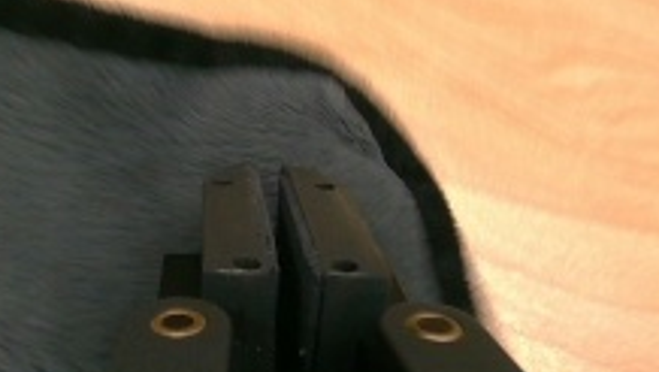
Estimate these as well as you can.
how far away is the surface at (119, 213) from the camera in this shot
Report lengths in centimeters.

~10.0 centimeters

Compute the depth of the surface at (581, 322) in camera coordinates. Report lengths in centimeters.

~12.9 centimeters

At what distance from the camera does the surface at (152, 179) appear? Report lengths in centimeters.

~10.5 centimeters

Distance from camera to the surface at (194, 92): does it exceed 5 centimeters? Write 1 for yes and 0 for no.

1

